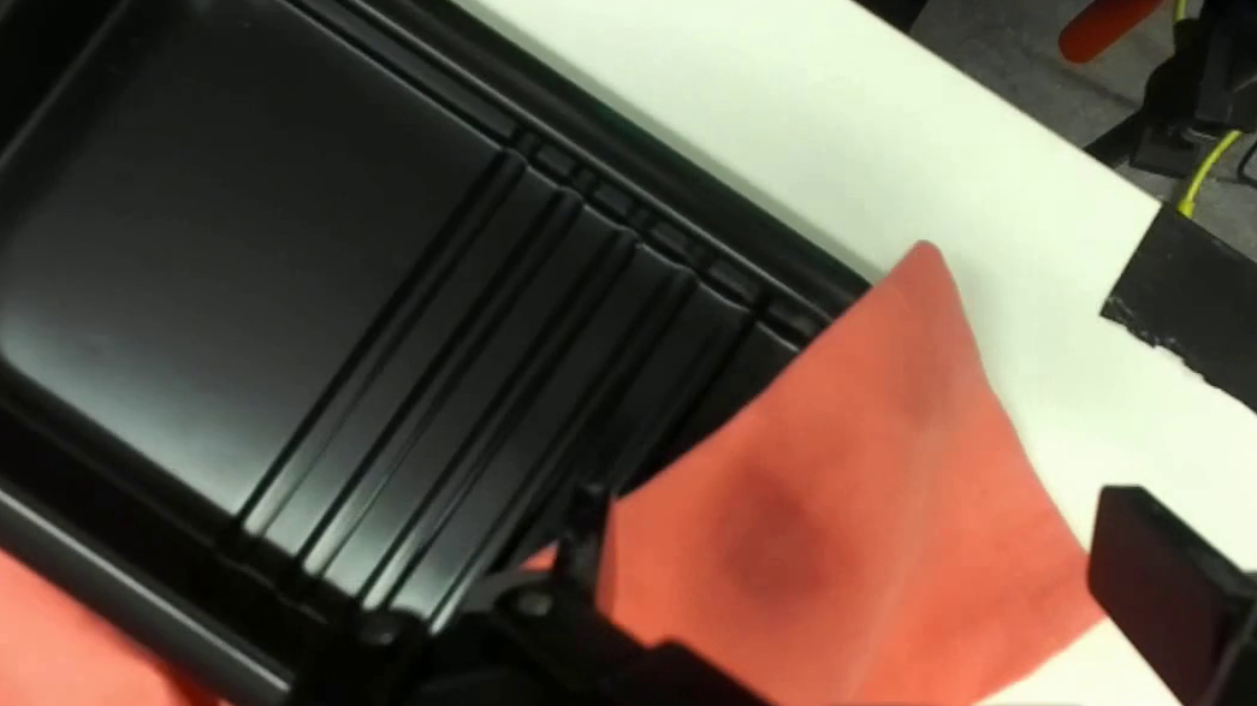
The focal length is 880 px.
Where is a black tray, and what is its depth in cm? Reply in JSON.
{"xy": [338, 298], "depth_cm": 22.1}
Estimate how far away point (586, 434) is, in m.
0.222
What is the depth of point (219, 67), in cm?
22.3
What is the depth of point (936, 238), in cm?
22.8
